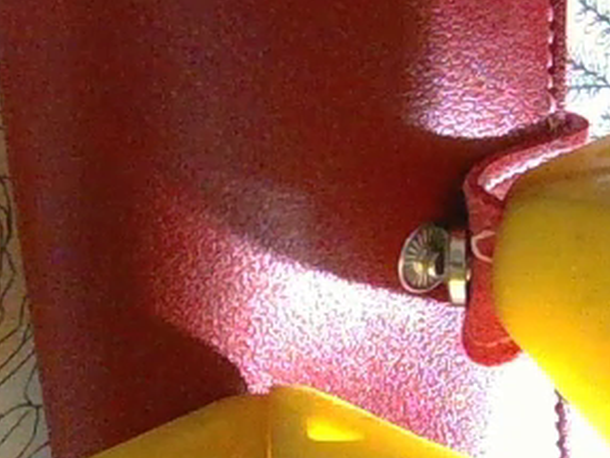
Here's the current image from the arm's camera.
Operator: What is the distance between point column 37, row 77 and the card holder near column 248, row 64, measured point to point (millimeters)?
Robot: 21 mm
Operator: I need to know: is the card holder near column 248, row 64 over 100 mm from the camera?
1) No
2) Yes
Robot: 1
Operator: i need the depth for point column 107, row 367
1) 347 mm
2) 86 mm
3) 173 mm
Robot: 2
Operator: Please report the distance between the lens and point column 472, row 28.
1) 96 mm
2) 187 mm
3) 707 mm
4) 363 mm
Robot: 1
